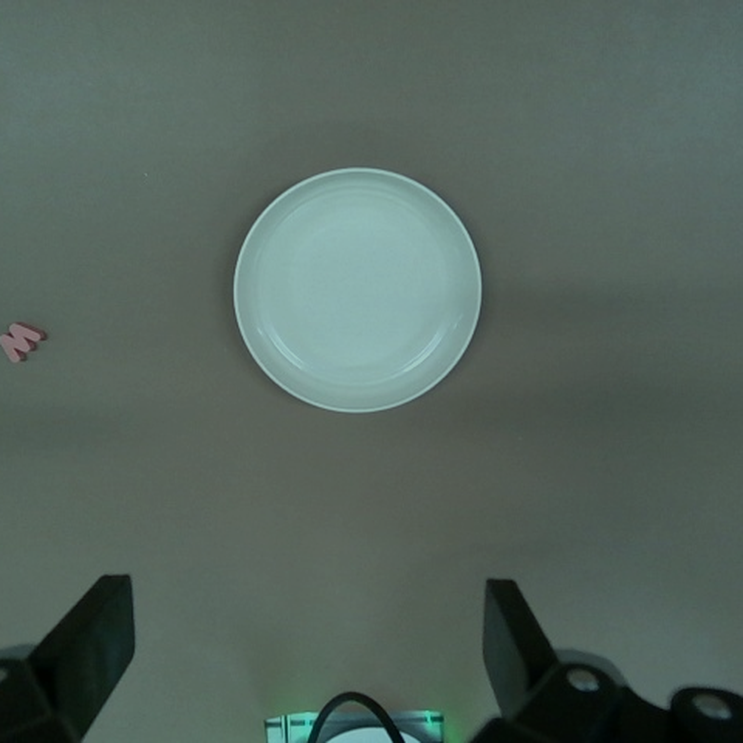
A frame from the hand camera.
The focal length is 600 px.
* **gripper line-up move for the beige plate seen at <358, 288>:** right by 0.02m, up by 0.09m
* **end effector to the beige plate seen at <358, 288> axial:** 0.34m
